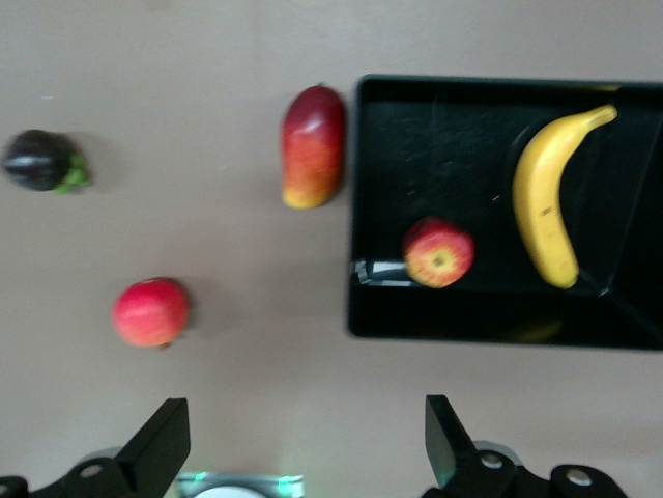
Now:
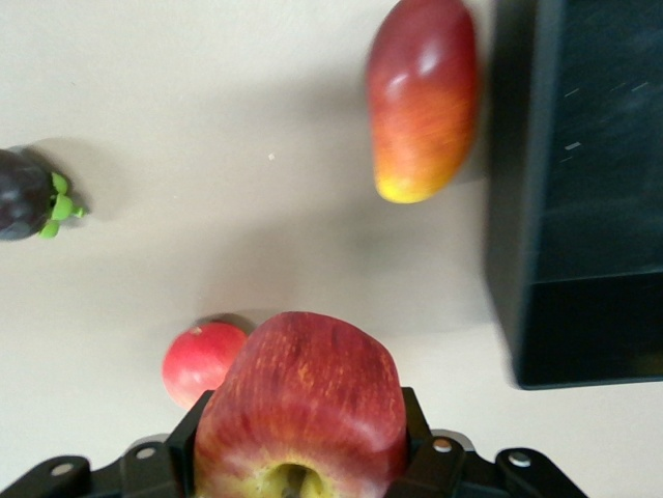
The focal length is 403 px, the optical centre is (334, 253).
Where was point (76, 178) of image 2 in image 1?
[90, 160]
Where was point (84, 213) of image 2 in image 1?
[89, 183]
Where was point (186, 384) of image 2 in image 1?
[130, 317]
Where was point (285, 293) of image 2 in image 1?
[217, 267]
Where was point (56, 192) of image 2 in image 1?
[71, 166]
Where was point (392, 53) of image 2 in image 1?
[293, 116]
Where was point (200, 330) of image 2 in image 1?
[149, 282]
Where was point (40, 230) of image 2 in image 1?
[55, 188]
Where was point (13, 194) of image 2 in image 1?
[47, 160]
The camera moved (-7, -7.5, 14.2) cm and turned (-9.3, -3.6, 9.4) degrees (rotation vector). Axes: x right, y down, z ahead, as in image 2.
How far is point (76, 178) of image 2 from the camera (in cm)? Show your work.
In image 1: (90, 160)
Lens distortion: small
With the camera's turn undone = (90, 160) rotated by (9.3, 3.6, -9.4) degrees = (97, 133)
Parallax in y = 133 - 178 = -45 px
Pixels from centre = 133 - 253 = -120 px
Depth = (focal length * move down - pixels from centre * move ahead) / parallax = (403 * (-7.5) - (-120) * 14.2) / (-45) = (-3022.5 - (-1704)) / (-45) = -1318.5 / (-45) = 29.3 cm
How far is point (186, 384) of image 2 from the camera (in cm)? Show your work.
In image 1: (130, 317)
Lens distortion: small
With the camera's turn undone = (130, 317) rotated by (9.3, 3.6, -9.4) degrees = (171, 279)
Parallax in y = 279 - 384 = -105 px
Pixels from centre = 279 - 253 = 26 px
Depth = (focal length * move down - pixels from centre * move ahead) / parallax = (403 * (-7.5) - 26 * 14.2) / (-105) = (-3022.5 - 369.2) / (-105) = -3391.7 / (-105) = 32.3 cm
